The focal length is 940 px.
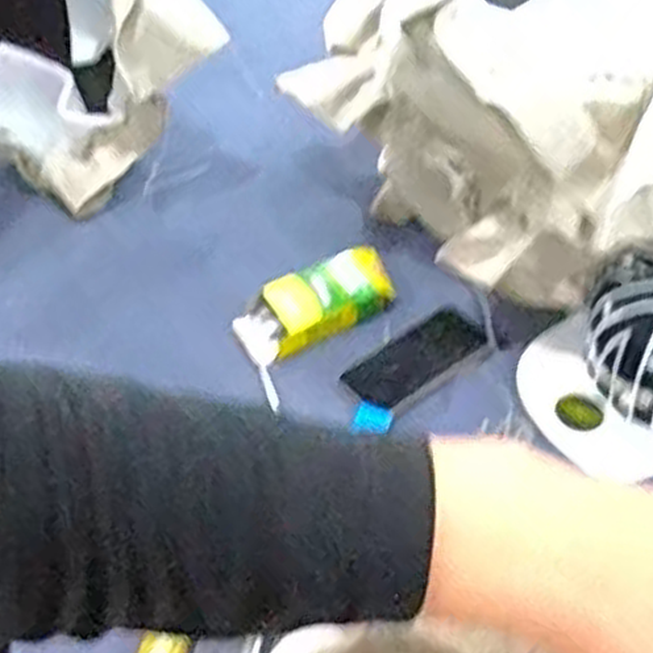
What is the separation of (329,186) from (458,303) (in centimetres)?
29.2

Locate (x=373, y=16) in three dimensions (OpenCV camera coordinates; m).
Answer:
(0.047, -0.310, 0.924)

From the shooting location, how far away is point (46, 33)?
1.220 metres

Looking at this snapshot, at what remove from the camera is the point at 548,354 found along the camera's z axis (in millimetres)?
949

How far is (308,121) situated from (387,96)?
0.187 metres

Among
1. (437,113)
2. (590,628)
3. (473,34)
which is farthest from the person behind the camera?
(437,113)

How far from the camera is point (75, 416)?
0.278 m

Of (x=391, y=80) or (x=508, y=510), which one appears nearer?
(x=508, y=510)

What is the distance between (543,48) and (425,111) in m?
0.195

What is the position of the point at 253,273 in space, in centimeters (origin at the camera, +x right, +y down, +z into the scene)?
(-9.7, -7.1, 124.5)

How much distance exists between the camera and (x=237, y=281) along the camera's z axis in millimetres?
1251

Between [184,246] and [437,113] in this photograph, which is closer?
[437,113]

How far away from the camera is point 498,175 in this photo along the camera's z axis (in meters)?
0.924

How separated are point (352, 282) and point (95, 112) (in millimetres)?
421

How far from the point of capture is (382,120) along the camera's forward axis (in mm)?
1045

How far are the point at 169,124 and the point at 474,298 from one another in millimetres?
459

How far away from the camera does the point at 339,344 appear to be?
1024 millimetres

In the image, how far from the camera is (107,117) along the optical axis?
1.181m

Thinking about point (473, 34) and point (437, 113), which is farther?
point (437, 113)

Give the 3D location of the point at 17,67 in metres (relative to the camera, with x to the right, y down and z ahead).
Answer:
(-0.387, -0.324, 1.164)

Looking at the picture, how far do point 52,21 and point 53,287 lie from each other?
350 mm

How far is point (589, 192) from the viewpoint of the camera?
2.733 ft

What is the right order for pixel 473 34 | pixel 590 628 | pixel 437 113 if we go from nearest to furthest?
pixel 590 628 → pixel 473 34 → pixel 437 113
